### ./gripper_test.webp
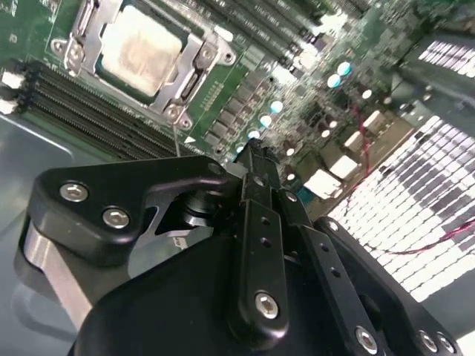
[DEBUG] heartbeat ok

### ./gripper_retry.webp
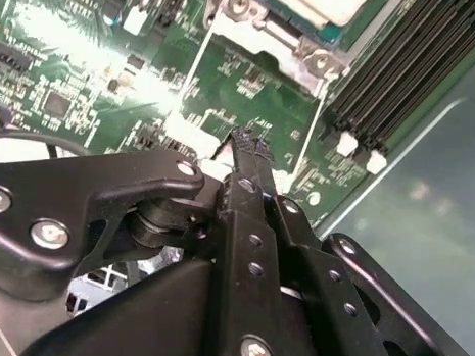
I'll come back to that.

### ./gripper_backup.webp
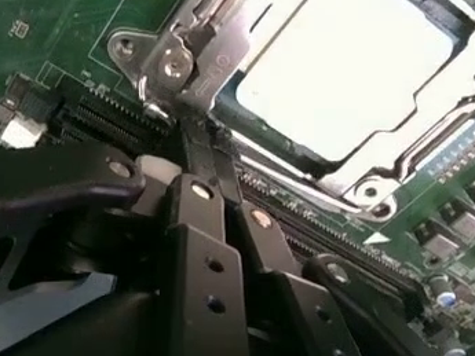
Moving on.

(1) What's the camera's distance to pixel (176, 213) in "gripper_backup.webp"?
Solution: 105 mm
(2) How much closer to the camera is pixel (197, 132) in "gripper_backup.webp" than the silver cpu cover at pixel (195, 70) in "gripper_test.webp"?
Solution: 46 mm
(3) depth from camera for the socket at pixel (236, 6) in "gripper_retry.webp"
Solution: 173 mm
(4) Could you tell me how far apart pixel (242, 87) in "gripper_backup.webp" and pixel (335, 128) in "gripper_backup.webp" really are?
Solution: 28 mm
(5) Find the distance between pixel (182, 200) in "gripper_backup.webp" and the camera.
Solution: 110 mm
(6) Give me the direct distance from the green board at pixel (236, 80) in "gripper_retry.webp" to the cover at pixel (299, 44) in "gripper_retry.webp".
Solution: 34 mm
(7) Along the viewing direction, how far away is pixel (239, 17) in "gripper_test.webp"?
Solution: 178 mm
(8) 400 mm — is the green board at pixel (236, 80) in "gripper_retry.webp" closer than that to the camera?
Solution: yes
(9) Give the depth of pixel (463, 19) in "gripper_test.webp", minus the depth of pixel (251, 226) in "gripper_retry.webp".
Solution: 46 mm
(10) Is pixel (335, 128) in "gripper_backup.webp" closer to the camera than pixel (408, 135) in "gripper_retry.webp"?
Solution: yes
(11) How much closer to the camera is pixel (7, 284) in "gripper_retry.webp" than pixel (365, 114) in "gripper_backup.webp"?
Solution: 88 mm
